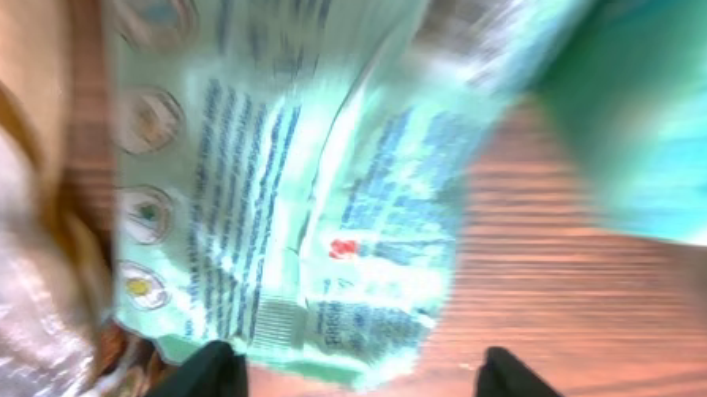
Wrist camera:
1. left or right of the jaws: the mint-green packet at (699, 84)
The answer is right.
2. My hand camera: how far up or down to the mint-green packet at (699, 84) from my aim (m)?
That's 0.056 metres up, gripper frame.
3. Can you tell how far the mint-green packet at (699, 84) is from the camera (m)?
0.061 metres.
